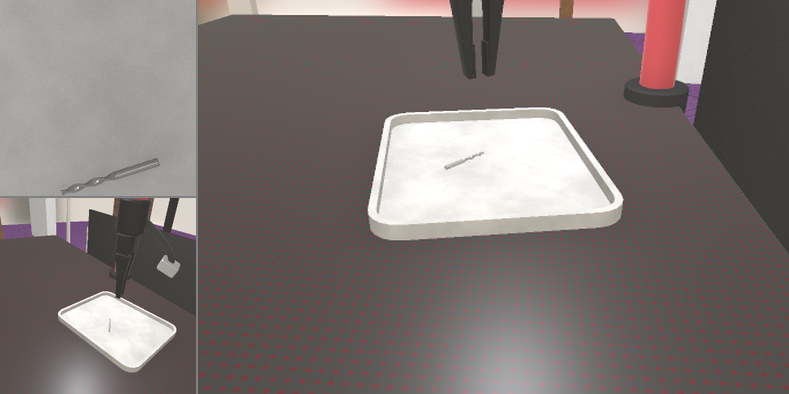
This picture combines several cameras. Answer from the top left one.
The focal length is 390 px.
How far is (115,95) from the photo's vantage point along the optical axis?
194 millimetres

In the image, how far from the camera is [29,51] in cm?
18.4

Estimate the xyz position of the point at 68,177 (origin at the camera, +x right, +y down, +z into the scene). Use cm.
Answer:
(-1.6, 4.3, 20.7)

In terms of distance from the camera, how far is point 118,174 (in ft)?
0.666

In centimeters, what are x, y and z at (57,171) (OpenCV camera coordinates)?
(-2.2, 4.0, 20.5)

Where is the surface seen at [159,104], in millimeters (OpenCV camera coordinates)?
(31, 3, 197)

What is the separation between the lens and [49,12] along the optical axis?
7.05 inches

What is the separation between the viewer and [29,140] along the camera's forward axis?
19.9 centimetres

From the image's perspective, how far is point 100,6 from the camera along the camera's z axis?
180 mm

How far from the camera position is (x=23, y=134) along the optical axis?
0.197m

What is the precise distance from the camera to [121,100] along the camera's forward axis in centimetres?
19.5

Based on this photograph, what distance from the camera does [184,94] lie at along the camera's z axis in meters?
0.196
